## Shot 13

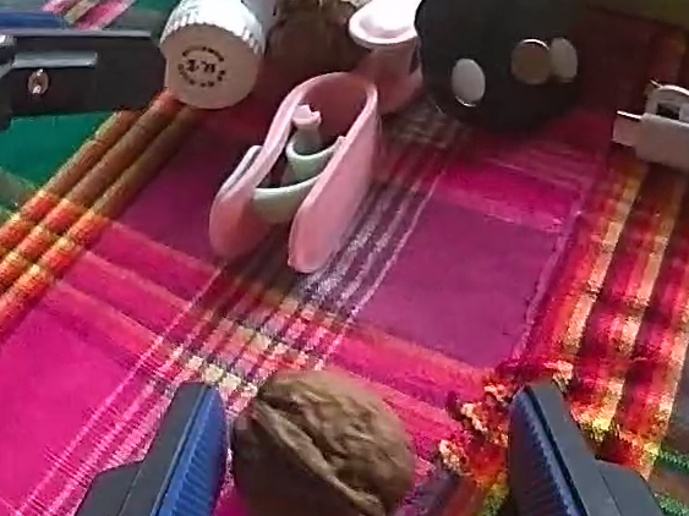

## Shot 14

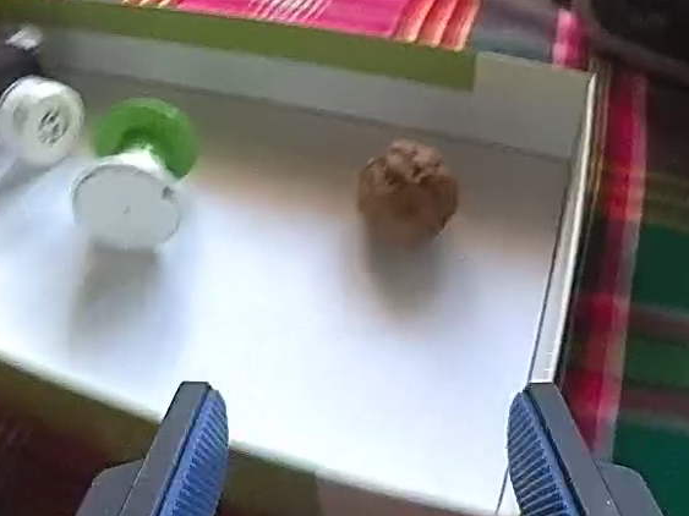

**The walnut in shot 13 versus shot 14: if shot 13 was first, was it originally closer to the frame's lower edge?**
Yes

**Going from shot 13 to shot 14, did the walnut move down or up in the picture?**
Up

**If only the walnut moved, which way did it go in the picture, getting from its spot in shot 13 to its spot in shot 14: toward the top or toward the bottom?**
Toward the top

